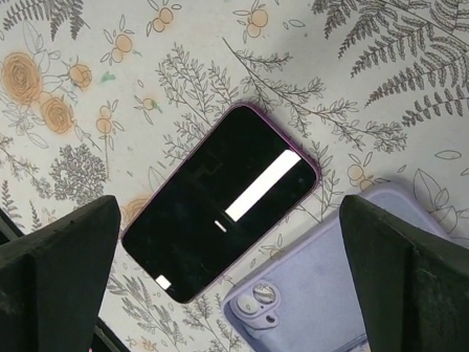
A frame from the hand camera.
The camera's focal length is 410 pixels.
Input: The dark phone located at [244, 176] width? In millimetres, please.
Output: Around 69 millimetres.
Input: how far apart the dark phone located at [244, 176] and the lavender case located at [295, 309]
In millimetres, please.
Output: Around 97 millimetres.
Input: camera to the lavender case located at [295, 309] distance pls
In millimetres, please.
Output: Around 272 millimetres.
